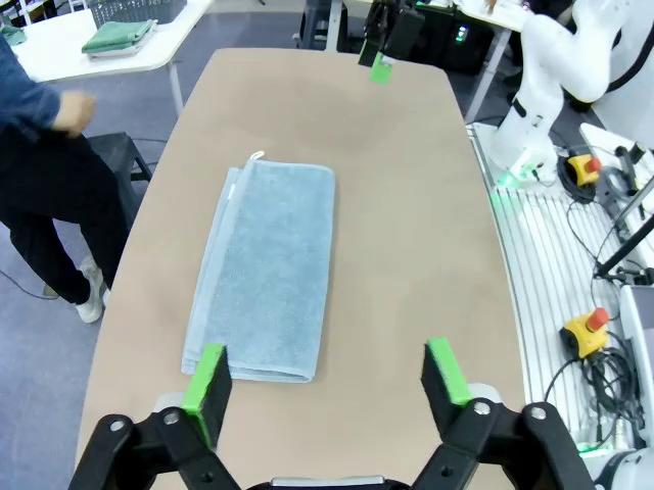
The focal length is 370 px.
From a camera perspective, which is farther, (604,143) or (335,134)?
(604,143)

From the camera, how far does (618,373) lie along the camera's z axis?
1.969ft

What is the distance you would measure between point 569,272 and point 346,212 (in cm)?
56.7

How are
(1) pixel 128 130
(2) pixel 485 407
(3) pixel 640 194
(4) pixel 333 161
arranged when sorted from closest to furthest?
1. (2) pixel 485 407
2. (4) pixel 333 161
3. (3) pixel 640 194
4. (1) pixel 128 130

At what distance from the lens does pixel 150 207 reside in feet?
1.830

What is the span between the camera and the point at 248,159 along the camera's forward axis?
0.623m

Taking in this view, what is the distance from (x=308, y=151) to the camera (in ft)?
2.127

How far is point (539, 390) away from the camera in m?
0.587

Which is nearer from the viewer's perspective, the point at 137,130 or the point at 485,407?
the point at 485,407

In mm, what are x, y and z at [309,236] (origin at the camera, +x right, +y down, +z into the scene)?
(-25, -23, 545)

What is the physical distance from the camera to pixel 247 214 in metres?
0.558

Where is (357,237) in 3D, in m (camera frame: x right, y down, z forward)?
(0.047, -0.022, 0.559)

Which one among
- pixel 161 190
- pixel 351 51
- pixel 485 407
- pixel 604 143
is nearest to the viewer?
pixel 485 407

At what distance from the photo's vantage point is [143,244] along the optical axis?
52.1cm

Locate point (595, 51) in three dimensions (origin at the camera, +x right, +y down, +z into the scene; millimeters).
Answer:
(522, -388, 503)

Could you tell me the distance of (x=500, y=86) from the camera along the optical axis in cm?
242.9

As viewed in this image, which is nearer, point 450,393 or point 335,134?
point 450,393

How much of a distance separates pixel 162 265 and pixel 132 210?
100.4 centimetres

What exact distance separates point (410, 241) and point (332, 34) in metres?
1.477

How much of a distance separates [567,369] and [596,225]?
17.94 inches

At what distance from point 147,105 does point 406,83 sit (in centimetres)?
188.7

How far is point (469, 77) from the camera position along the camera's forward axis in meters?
2.467

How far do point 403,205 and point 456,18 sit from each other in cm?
148.4
